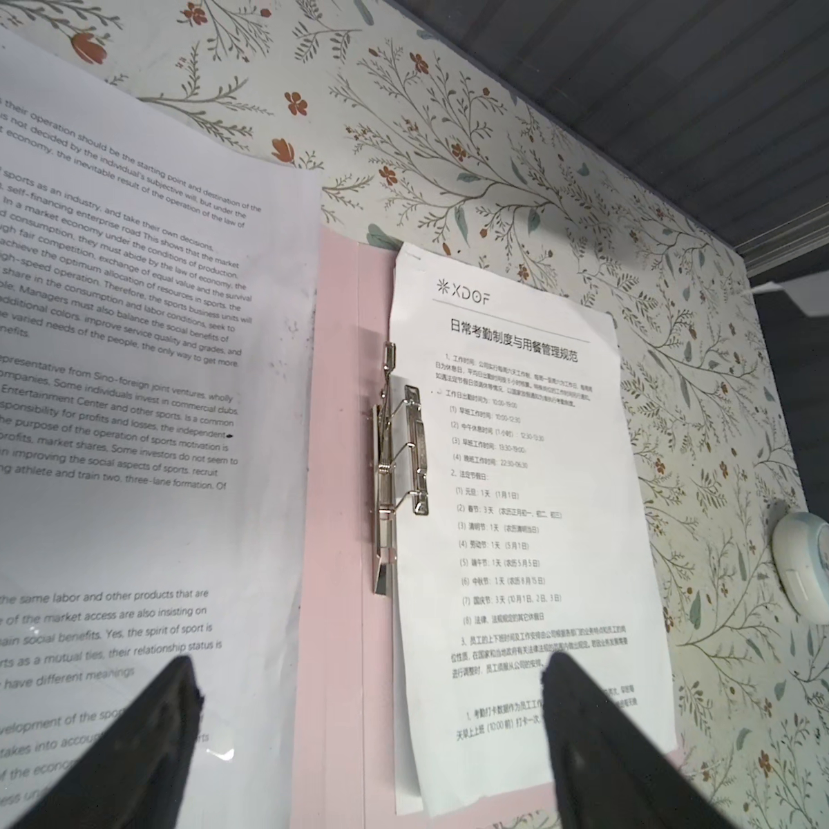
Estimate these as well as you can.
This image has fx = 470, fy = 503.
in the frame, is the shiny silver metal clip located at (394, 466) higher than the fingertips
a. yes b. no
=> a. yes
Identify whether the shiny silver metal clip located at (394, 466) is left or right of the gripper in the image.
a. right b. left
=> a. right
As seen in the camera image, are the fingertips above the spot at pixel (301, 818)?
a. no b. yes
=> b. yes
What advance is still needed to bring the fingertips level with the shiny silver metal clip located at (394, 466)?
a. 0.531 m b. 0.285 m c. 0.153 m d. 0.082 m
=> c. 0.153 m
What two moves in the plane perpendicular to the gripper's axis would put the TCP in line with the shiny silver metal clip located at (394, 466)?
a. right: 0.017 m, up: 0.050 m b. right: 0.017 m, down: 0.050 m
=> b. right: 0.017 m, down: 0.050 m
